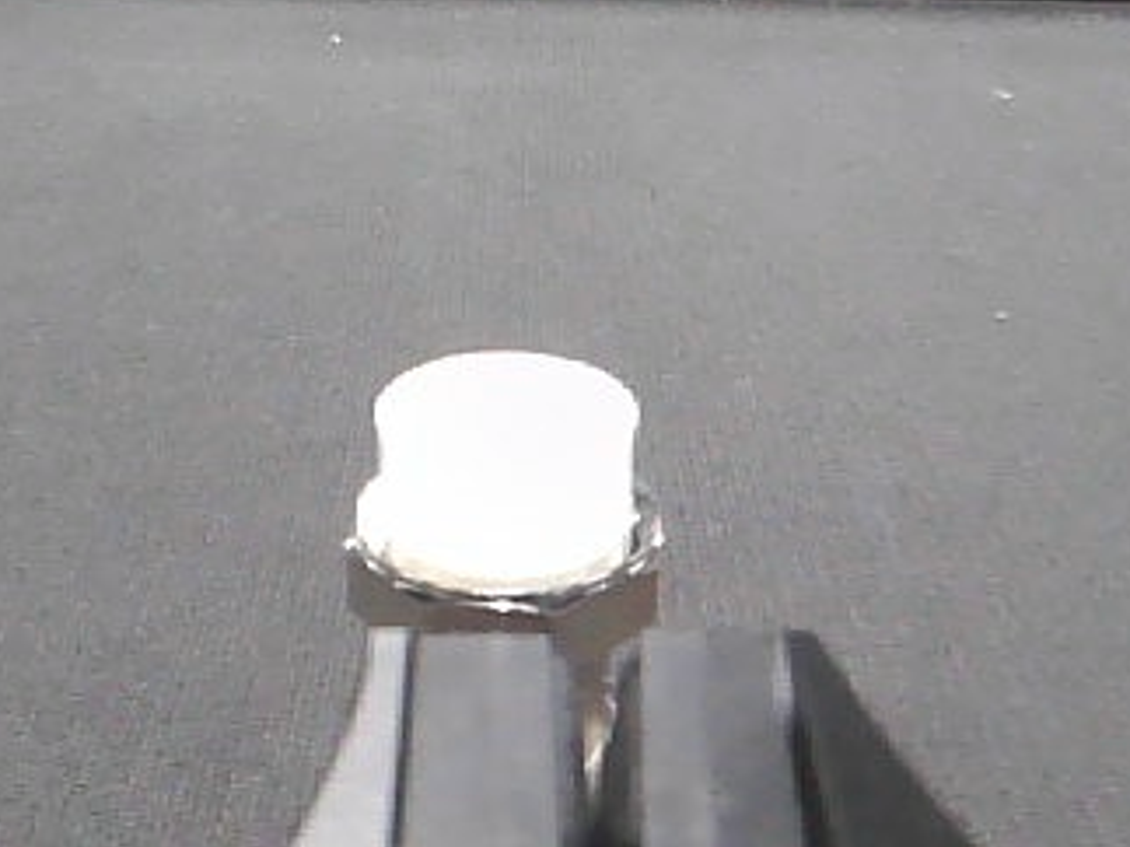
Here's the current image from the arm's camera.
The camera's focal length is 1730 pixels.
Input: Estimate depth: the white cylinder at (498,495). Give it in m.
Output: 0.248m, roughly.
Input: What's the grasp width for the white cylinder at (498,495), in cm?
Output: 3.7cm
